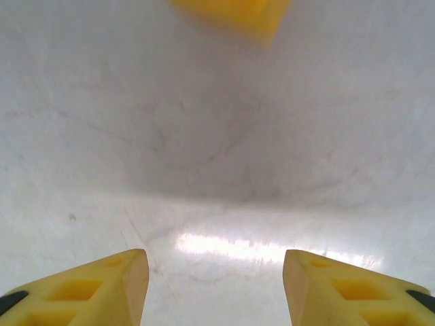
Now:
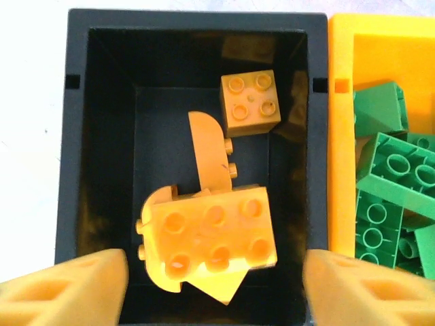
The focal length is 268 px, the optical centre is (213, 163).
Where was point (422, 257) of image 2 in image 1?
out of view
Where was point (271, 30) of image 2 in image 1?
out of view
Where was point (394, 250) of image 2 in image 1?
out of view
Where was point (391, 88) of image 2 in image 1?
out of view
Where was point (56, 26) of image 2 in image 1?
out of view
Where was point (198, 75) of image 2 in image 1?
out of view
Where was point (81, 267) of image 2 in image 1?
on the gripper
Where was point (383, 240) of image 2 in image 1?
out of view
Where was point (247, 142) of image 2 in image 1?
out of view
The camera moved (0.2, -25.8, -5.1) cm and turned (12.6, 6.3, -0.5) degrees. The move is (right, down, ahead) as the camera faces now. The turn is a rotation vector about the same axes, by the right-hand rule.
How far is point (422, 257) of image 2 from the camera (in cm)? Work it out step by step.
In image 1: out of view, so can't triangulate
Estimated depth ≈ 16.1 cm
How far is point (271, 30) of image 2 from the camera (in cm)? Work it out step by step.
In image 1: out of view, so can't triangulate
Estimated depth ≈ 12.6 cm
